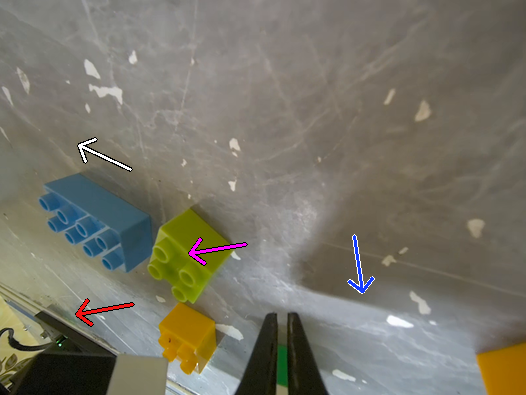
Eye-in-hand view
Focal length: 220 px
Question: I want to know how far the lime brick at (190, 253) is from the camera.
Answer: about 106 millimeters

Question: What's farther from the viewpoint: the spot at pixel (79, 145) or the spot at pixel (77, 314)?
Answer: the spot at pixel (77, 314)

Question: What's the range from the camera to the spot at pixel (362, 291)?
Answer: about 96 millimeters

